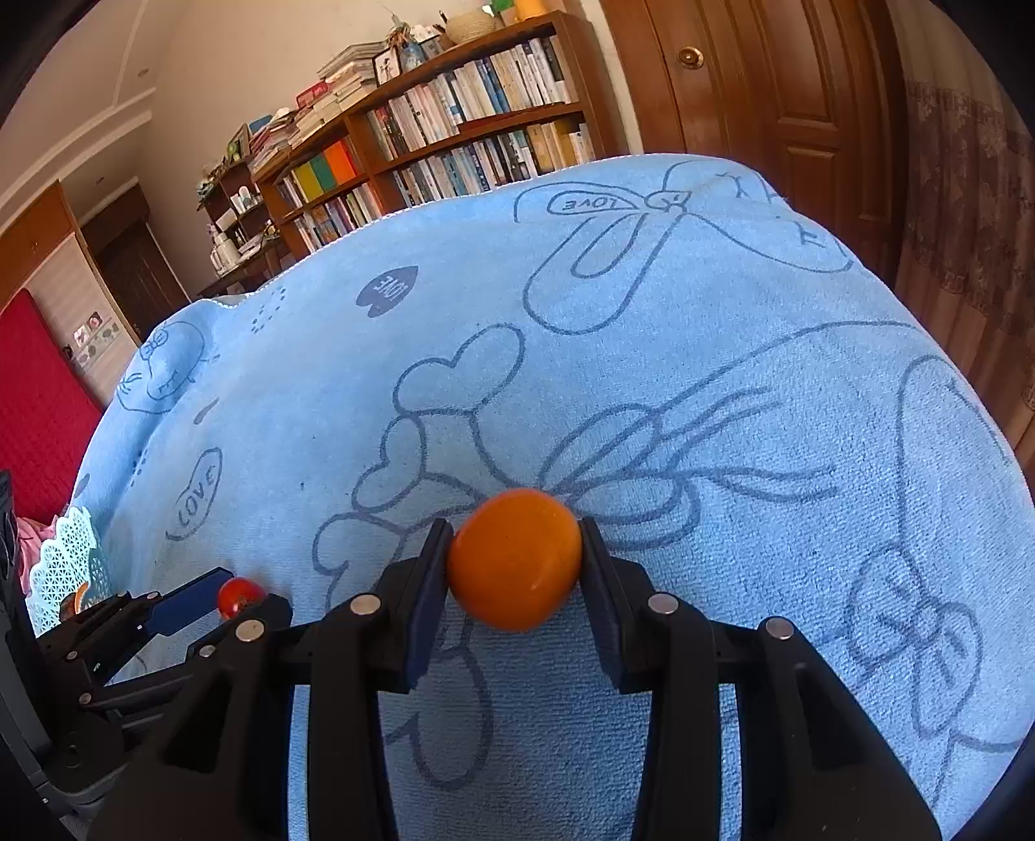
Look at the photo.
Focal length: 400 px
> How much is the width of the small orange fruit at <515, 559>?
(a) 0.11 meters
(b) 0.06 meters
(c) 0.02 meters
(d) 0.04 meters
(d)
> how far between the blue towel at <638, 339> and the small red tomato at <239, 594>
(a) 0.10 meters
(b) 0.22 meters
(b)
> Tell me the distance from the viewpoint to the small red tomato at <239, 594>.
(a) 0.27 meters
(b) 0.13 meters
(b)
